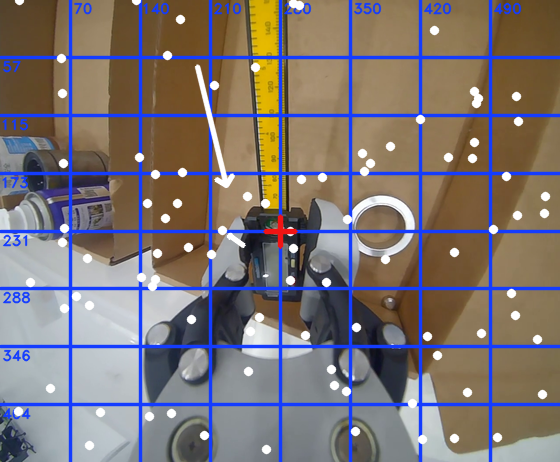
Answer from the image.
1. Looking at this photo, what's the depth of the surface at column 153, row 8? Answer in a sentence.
The surface at column 153, row 8 lies at roughly 145 millimetres from the camera.
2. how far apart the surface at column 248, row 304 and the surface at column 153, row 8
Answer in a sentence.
The estimated distance from the surface at column 153, row 8 to the surface at column 248, row 304 is 234 millimetres.
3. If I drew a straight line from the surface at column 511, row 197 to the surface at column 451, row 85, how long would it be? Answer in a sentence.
The segment joining the surface at column 511, row 197 and the surface at column 451, row 85 has a length of 92 millimetres.
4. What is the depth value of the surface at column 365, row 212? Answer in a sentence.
From the viewpoint of this photo, the surface at column 365, row 212 is 173 millimetres away.
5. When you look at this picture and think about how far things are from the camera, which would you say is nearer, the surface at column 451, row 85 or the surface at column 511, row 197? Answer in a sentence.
Between the surface at column 451, row 85 and the surface at column 511, row 197, the lens is nearest to the surface at column 511, row 197.
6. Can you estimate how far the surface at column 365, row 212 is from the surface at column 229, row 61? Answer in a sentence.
The segment joining the surface at column 229, row 61 and the surface at column 365, row 212 has a length of 174 millimetres.
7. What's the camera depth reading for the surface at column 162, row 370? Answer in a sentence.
Along the camera's viewing axis, the surface at column 162, row 370 is 62 millimetres out.
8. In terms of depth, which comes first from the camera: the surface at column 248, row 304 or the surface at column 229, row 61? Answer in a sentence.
Of the surface at column 229, row 61 and the surface at column 248, row 304, the one nearer the lens is the surface at column 248, row 304.
